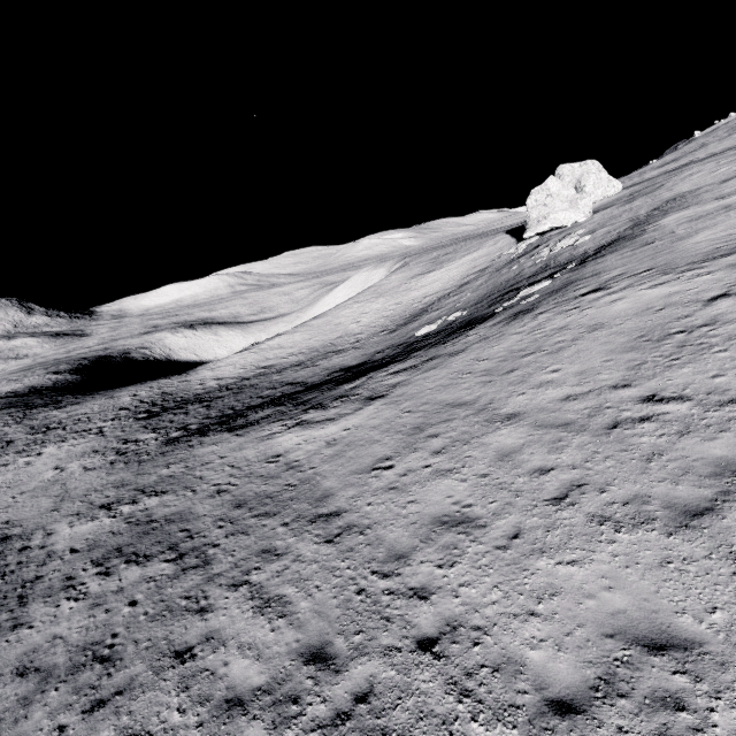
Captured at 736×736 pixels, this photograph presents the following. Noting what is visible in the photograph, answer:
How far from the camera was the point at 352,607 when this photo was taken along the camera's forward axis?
26.0 feet

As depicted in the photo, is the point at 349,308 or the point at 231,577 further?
the point at 349,308

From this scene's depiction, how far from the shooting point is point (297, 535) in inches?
430

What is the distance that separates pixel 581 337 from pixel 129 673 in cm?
1704

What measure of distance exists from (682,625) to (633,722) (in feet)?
5.25

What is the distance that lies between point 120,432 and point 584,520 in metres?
37.4

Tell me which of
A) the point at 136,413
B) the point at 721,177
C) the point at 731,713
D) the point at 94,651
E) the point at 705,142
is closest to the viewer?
the point at 731,713

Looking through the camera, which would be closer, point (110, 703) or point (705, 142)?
point (110, 703)

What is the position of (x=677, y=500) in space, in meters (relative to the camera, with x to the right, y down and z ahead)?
(6.00, 2.57, 7.12)

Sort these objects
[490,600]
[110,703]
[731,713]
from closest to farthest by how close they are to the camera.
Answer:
[731,713] < [490,600] < [110,703]

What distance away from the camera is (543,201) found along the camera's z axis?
140 ft

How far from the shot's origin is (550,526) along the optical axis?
7.79 m

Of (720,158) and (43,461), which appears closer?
(43,461)

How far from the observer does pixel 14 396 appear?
66688 millimetres

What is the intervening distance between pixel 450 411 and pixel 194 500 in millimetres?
11476

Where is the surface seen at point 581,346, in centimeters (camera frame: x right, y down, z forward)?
(793, -79, 1368)

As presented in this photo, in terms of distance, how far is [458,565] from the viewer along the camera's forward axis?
25.8 ft

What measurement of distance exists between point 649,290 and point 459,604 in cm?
1491

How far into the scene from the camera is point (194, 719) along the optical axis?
6.99 m

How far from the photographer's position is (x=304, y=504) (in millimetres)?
12344

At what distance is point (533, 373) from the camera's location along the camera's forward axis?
1360cm

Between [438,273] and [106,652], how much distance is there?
5403 centimetres

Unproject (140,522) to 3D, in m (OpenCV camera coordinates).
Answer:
(-9.57, 6.52, 15.51)
